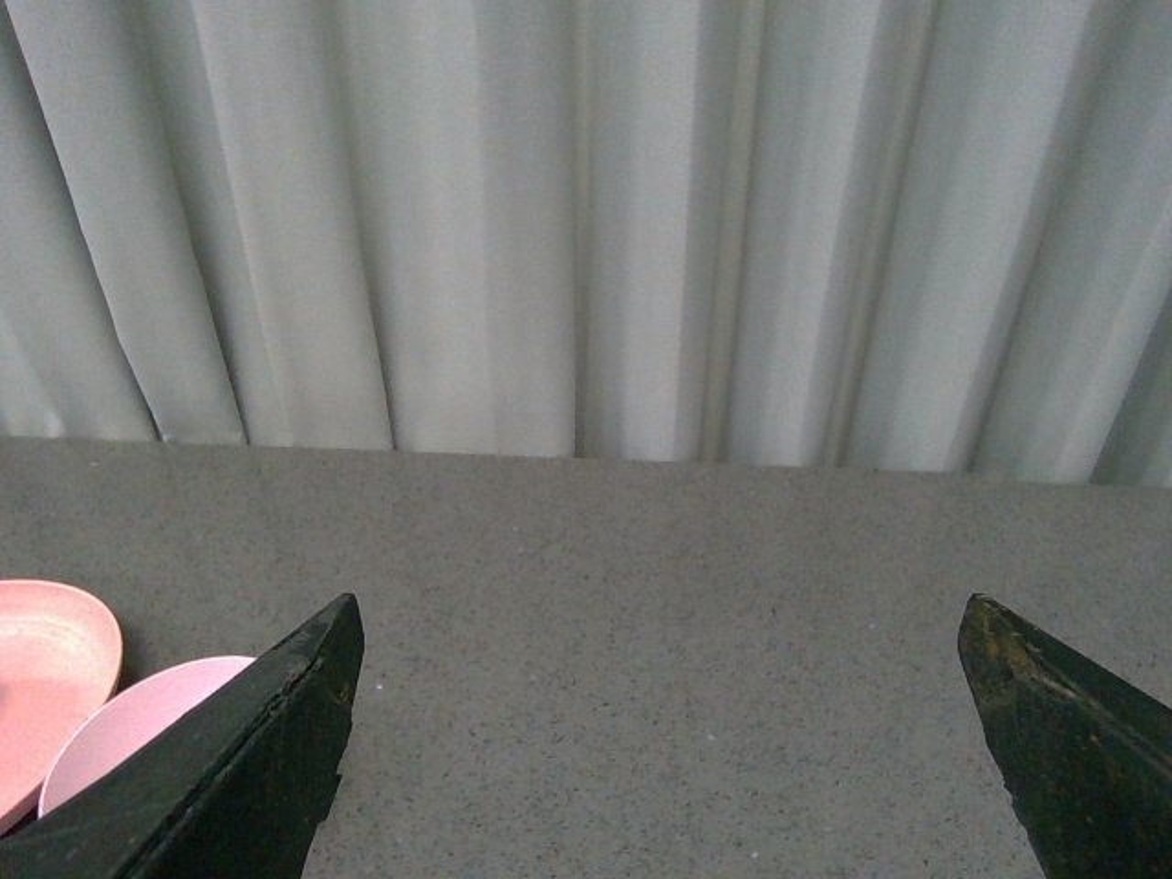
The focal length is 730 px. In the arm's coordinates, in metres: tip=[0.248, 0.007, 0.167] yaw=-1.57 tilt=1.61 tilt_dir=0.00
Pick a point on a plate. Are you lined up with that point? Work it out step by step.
Plate: pixel (149, 705)
Going straight down, the gripper lands: below the image
Error right in the image ≈ -0.248 m
Error up in the image ≈ 0.201 m
Image right, in the arm's axes = (cos(yaw), sin(yaw)) = (cos(-1.57), sin(-1.57)) = (0.001, -1.000)
Image up, in the arm's axes = (-sin(yaw), cos(yaw)) = (1.000, 0.001)
Move = error right × image right + error up × image up = -0.248 × (0.001, -1.000) + 0.201 × (1.000, 0.001) = (0.201, 0.248) m
Target = tip + move = (0.248, 0.007) + (0.201, 0.248) = (0.449, 0.255) m
Length of the move = √(0.201² + 0.248²) = 0.319 m
Lined up (within 0.02 m)? 0.319 ≥ 0.02, so no
